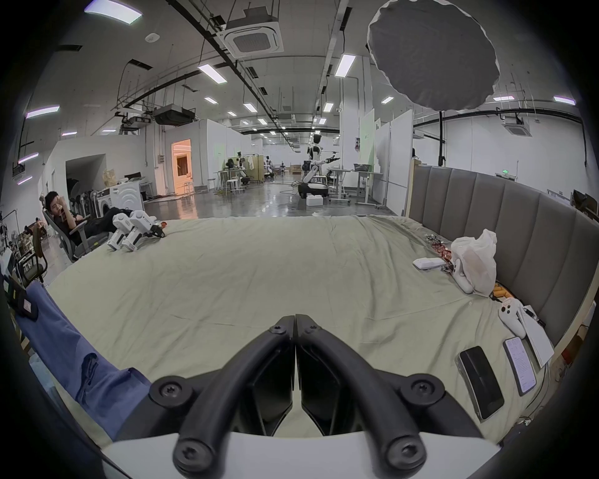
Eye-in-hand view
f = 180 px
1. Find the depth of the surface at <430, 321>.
1.0 feet
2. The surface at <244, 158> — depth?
21.2 feet
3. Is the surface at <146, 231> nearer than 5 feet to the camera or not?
yes
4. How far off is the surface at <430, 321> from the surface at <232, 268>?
1.8 feet
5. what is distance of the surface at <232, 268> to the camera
1.7 feet
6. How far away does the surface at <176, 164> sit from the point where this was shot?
19.2 feet
